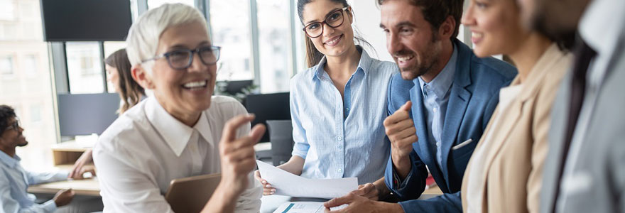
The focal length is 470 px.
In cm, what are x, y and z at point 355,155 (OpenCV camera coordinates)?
(19, 22, 206)

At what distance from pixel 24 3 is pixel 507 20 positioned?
171 inches

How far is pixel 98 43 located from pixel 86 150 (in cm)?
150

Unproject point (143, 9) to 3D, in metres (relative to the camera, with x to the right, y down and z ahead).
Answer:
(-2.01, -1.16, 5.59)

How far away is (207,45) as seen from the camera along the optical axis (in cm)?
131

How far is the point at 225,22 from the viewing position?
26.5 feet

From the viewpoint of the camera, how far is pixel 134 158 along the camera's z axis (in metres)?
1.27

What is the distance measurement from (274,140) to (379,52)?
4.54 feet

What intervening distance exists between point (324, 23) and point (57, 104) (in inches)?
137

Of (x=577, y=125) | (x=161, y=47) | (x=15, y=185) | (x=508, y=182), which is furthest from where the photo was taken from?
(x=15, y=185)

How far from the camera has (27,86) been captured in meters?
4.19

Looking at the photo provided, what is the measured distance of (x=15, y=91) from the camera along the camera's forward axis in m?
4.03

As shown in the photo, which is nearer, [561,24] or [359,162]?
[561,24]

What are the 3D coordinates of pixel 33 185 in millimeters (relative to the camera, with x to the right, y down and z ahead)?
(-2027, 576, 3408)

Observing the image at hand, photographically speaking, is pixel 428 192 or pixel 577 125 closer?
pixel 577 125

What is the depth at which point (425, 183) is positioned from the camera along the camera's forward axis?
179cm

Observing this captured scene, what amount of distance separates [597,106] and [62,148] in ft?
13.8

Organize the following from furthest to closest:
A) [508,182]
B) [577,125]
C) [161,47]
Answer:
1. [161,47]
2. [508,182]
3. [577,125]

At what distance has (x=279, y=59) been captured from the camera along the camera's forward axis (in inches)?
376

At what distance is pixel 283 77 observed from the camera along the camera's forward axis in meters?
9.69

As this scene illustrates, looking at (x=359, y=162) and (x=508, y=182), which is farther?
(x=359, y=162)

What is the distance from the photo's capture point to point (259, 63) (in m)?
8.55

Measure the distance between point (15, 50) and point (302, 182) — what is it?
3502 mm
